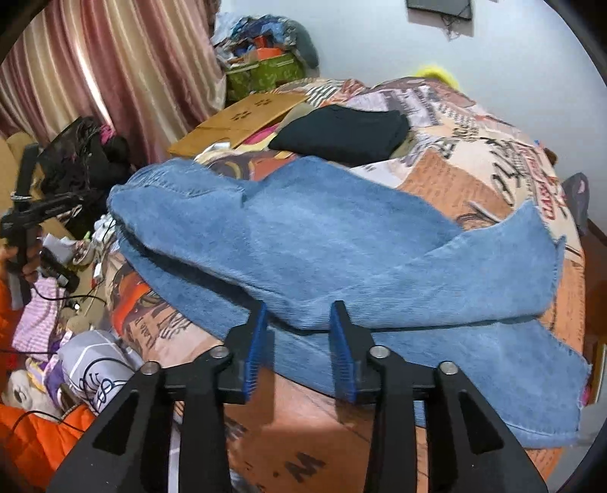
Q1. Guess how far the surface at <217, 71> is from the lens. I need it in centimeters. Digits only.
A1. 128.1

Q2. Which of the surface at <269, 171> and the surface at <237, 358> is at the front, depth-wise?
A2. surface at <237, 358>

Q3. Tell me which of the surface at <166, 357> and the surface at <189, 220> sits nearer to the lens.
A3. surface at <166, 357>

Q4. Could you estimate how far the surface at <166, 95> is from the camera, in centimeters? Digits only.
A4. 112.9

